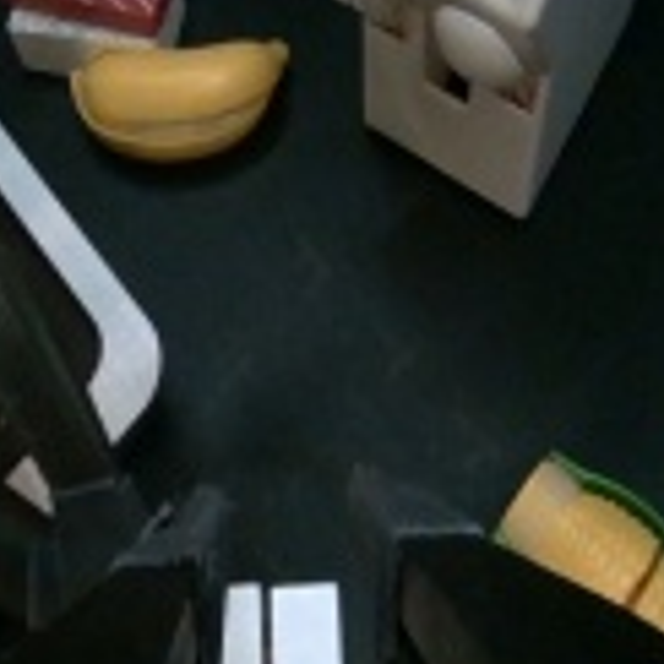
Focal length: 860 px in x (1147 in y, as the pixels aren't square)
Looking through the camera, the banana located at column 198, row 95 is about 33.6 centimetres away.
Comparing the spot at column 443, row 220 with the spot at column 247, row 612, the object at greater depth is the spot at column 443, row 220.
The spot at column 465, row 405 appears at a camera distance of 30.4 centimetres.
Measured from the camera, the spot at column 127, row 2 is 34.7 centimetres away.
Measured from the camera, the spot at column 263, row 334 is 32.1 centimetres away.
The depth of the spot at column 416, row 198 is 33.9 centimetres.
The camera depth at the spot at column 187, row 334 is 32.3 centimetres.
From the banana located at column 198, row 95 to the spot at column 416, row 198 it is 9.0 centimetres.
